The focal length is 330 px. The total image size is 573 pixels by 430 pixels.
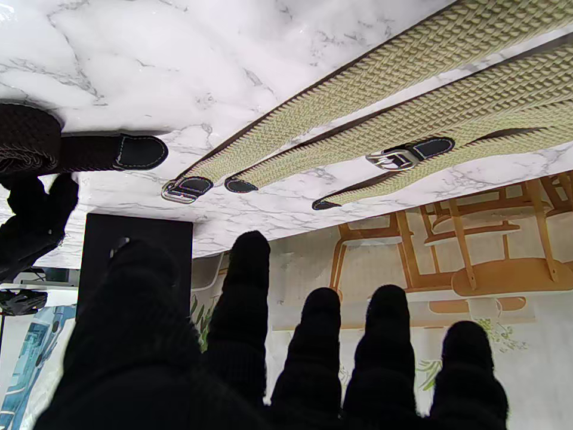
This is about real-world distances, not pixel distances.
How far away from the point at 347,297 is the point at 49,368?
2.78 m

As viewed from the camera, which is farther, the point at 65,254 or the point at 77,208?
the point at 65,254

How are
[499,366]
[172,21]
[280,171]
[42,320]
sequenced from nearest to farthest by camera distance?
[172,21] < [280,171] < [499,366] < [42,320]

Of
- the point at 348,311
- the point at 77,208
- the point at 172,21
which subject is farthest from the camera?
the point at 348,311

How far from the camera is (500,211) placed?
56.7cm

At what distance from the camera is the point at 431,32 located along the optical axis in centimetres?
17.5

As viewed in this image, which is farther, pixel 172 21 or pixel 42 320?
pixel 42 320

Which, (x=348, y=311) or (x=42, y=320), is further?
(x=42, y=320)

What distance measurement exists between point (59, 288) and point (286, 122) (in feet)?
5.82

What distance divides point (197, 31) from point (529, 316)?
1.966 feet

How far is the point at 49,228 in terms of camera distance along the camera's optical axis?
272mm

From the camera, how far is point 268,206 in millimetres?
462

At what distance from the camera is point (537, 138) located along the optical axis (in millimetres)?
267

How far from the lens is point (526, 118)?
9.53 inches

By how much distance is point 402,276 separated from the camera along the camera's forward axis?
62.0 cm

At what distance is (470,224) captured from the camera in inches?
23.12

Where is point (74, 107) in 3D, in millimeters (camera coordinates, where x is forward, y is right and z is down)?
(237, -149, -75)

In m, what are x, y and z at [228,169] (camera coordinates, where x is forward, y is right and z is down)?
(0.340, -0.059, -0.046)

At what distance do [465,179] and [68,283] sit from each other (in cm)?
179.5

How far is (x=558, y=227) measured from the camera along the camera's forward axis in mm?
521

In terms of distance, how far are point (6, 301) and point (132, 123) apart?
5.640ft

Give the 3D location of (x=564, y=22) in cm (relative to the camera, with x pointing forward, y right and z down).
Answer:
(16.8, 14.6, -10.0)

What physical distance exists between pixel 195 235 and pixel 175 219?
0.330 ft
